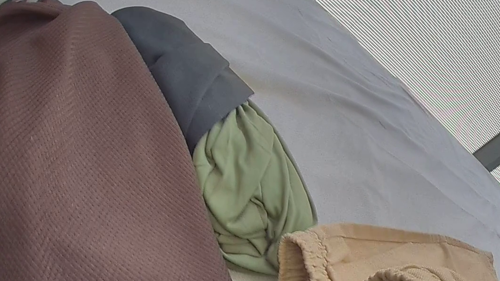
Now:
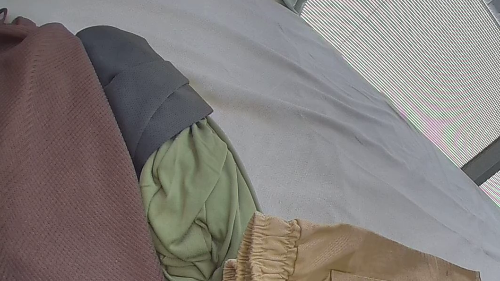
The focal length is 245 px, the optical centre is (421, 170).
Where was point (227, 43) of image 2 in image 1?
[254, 27]
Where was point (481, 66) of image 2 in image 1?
[494, 53]
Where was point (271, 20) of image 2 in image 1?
[290, 4]
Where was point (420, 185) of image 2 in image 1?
[438, 169]
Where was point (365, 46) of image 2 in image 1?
[378, 31]
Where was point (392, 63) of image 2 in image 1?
[405, 49]
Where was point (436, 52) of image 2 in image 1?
[450, 38]
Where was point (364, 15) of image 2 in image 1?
[378, 1]
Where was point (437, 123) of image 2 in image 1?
[449, 109]
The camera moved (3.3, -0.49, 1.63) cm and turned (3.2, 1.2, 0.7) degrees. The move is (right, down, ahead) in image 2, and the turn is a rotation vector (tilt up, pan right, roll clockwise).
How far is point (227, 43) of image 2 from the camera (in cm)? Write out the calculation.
Same point in image 1: (254, 27)
Lens distortion: too large to triangulate
Estimated depth: about 29.5 cm
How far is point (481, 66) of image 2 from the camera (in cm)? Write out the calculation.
Same point in image 1: (494, 53)
Lens distortion: too large to triangulate
Estimated depth: about 119.8 cm
